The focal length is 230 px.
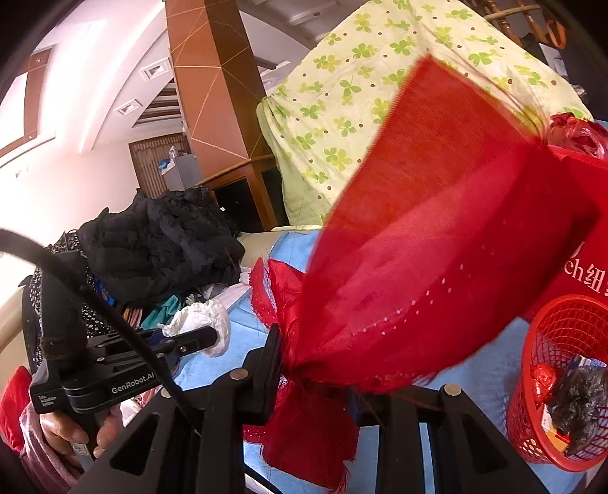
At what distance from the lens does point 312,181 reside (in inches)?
40.29

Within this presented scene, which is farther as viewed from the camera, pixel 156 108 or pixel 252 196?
pixel 156 108

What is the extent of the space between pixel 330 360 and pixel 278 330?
34mm

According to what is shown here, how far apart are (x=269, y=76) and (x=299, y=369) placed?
4657 mm

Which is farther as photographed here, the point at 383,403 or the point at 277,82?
the point at 277,82

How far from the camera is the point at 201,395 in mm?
69

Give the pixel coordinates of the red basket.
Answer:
(531, 411)

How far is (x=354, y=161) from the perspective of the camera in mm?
996

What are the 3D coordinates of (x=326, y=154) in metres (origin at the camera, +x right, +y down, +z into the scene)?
(0.092, -0.546, 1.033)

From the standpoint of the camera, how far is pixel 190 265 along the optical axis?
29.61 inches

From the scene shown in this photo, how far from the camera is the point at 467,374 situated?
285 millimetres

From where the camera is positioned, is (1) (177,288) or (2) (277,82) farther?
(2) (277,82)

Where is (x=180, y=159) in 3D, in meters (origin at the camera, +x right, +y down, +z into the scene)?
(-2.396, -2.044, 3.564)

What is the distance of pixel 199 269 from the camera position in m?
0.734

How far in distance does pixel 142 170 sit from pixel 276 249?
4.330m

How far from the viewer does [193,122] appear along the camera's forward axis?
1.045 metres

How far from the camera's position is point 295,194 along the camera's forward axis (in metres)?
1.222

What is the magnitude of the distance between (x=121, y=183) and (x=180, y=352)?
4.579 meters
